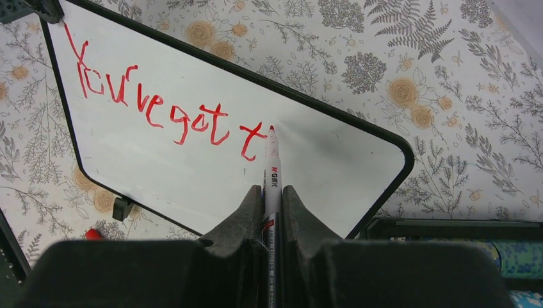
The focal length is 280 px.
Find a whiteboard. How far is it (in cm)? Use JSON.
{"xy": [348, 160], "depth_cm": 20.0}
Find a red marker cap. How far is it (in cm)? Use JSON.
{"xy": [93, 232], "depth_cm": 33.8}
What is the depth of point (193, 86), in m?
0.206
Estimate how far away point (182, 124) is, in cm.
23.1
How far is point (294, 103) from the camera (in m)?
0.189
